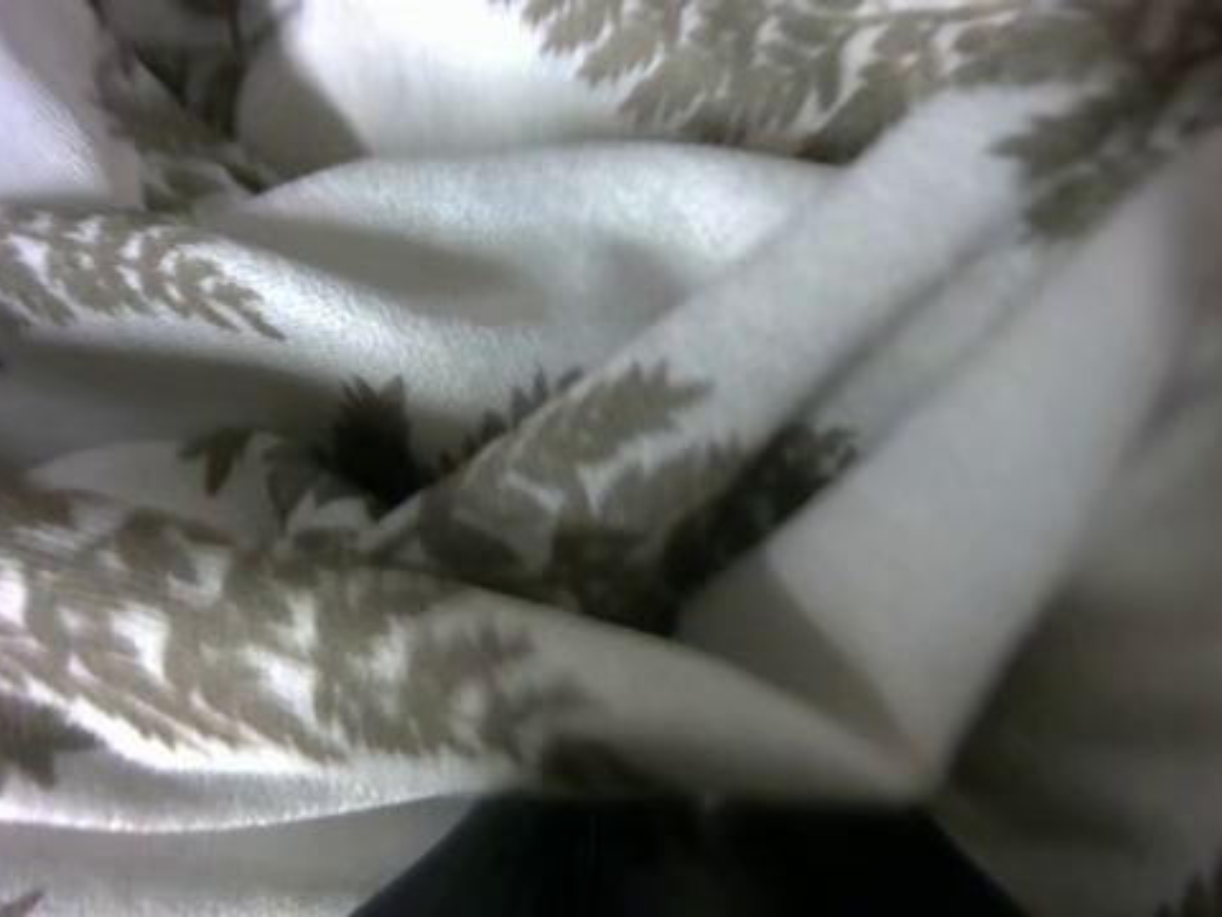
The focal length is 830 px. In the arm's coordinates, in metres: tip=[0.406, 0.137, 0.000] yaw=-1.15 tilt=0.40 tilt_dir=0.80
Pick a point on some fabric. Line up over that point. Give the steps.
Fabric: at (599, 396)
Spot straight below the gripper: (696, 758)
Error right in the picture ~ -0.010 m
Error up in the picture ~ 0.041 m
Picture right, in the arm's axes = (cos(yaw), sin(yaw)) = (cos(-1.15), sin(-1.15)) = (0.408, -0.913)
Picture up, in the arm's axes = (-sin(yaw), cos(yaw)) = (0.913, 0.408)
Move = error right * picture right + error up * picture up = -0.010 * (0.408, -0.913) + 0.041 * (0.913, 0.408) = (0.033, 0.026) m
Goal = tip + move = (0.406, 0.137) + (0.033, 0.026) = (0.439, 0.163) m
Length of the move = sqrt(0.033**2 + 0.026**2) = 0.042 m
Already lined up (within 0.02 m)? 0.042 >= 0.02, so no
